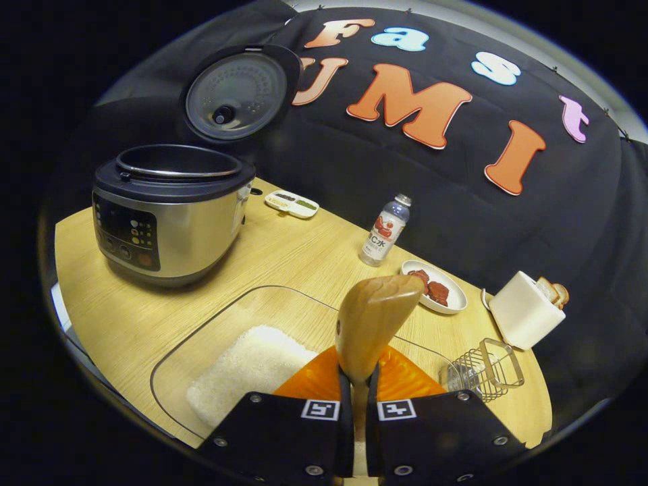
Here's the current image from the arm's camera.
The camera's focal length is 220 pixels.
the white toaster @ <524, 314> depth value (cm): 30.3
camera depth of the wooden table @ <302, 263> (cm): 40.8
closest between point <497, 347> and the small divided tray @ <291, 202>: point <497, 347>
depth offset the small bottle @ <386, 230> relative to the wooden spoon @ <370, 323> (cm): 36.6
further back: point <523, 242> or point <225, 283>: point <523, 242>
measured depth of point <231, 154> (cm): 31.6
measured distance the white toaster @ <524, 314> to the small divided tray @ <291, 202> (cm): 71.7
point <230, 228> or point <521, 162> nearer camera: point <230, 228>
